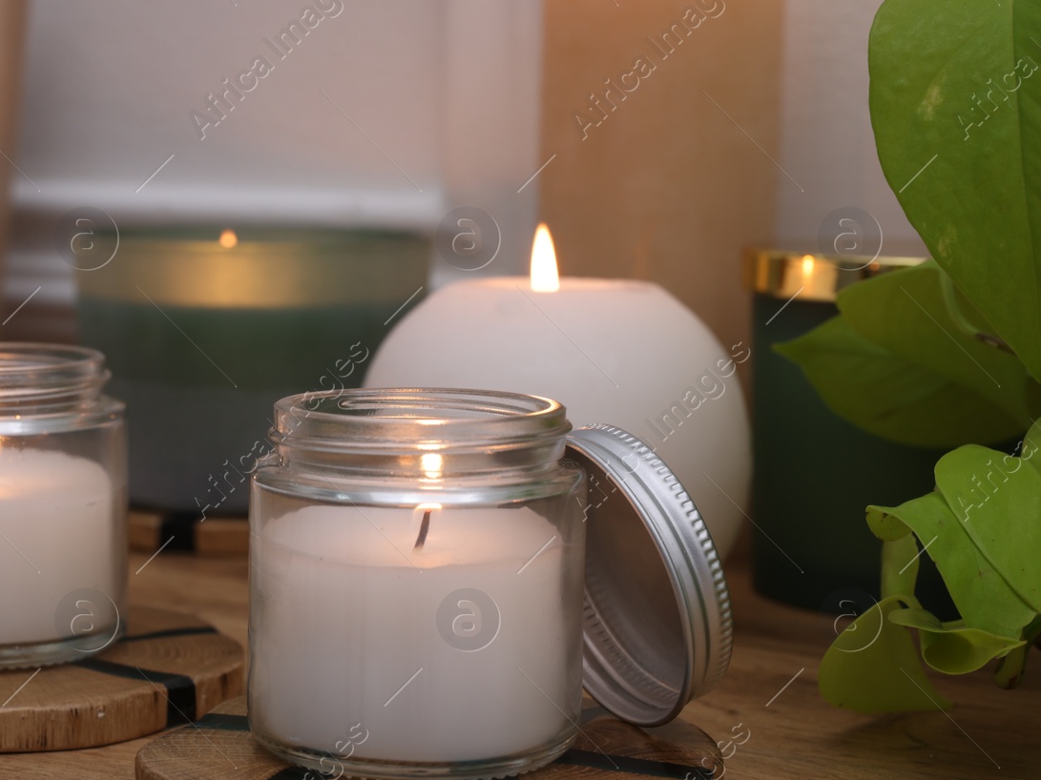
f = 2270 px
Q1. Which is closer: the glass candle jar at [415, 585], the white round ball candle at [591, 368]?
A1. the glass candle jar

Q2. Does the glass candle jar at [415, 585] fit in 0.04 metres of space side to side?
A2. nope

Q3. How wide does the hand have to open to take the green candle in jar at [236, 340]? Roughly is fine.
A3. 0.09 metres

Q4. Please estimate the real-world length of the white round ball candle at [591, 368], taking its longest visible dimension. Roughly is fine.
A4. 0.08 metres

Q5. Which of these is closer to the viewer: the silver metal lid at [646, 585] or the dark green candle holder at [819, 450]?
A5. the silver metal lid

